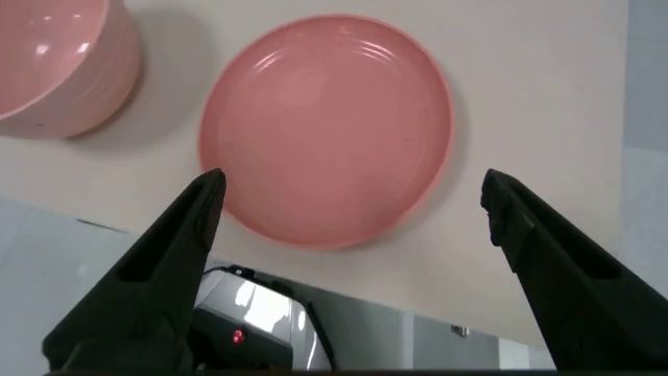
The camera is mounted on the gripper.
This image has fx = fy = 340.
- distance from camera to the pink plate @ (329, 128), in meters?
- about 0.254 m
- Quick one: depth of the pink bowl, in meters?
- about 0.301 m
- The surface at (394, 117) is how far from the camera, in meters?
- about 0.241 m
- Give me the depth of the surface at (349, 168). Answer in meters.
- about 0.242 m
